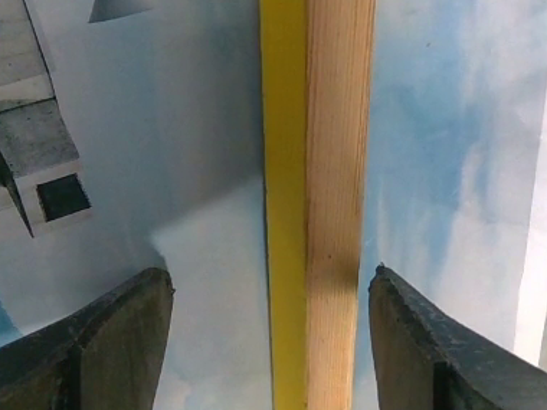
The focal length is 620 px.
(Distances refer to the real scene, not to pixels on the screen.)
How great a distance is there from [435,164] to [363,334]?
5.8 cm

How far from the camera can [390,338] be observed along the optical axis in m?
0.114

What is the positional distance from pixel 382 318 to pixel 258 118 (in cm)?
5.2

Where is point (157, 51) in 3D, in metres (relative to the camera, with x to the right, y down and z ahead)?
(-0.023, -0.030, 0.123)

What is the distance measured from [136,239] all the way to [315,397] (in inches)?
2.64

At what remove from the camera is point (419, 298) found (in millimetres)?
118

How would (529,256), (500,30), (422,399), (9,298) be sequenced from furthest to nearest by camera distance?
(529,256) > (500,30) > (9,298) > (422,399)

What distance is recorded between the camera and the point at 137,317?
12.4 centimetres

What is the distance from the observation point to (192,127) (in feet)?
0.442

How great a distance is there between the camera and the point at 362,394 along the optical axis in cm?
20.9

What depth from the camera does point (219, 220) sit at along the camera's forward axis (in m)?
0.150

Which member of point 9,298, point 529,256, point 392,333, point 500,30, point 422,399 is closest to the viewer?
point 422,399

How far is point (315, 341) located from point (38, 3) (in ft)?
0.325

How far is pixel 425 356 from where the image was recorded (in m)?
0.089

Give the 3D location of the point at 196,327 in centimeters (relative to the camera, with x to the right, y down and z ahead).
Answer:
(-2.0, 3.2, 16.4)

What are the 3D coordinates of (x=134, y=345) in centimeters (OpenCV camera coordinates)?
(-2.7, 2.8, 12.2)

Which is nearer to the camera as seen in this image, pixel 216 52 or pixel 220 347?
pixel 216 52

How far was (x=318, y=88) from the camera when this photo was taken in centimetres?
12.1

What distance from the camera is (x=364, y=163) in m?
0.135

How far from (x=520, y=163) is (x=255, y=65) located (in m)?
0.097

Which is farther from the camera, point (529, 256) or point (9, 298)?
point (529, 256)

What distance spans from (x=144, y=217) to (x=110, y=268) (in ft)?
0.048
